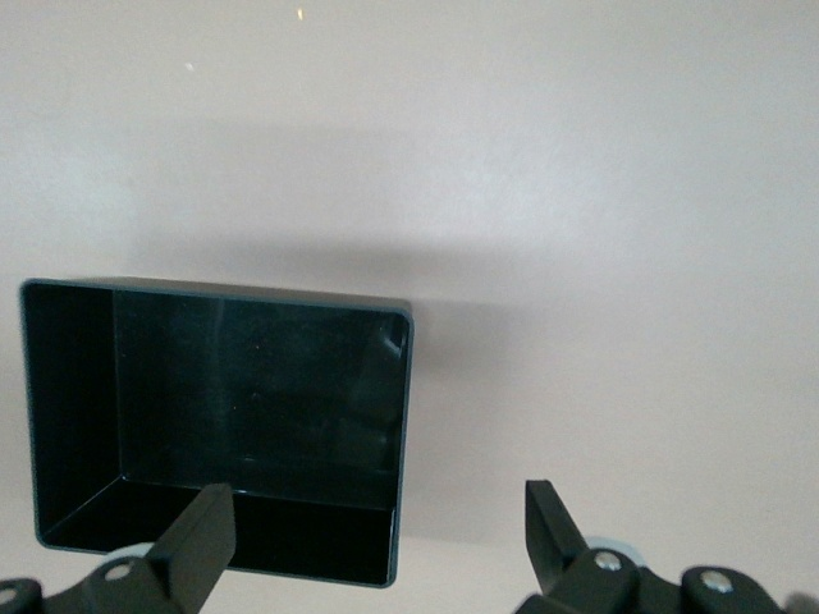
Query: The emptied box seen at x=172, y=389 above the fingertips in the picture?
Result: yes
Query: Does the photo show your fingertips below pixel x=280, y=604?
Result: no
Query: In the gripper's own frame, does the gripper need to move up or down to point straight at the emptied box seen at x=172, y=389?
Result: down
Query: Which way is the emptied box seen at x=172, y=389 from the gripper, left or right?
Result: left
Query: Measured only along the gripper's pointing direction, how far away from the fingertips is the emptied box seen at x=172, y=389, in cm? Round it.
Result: about 35 cm
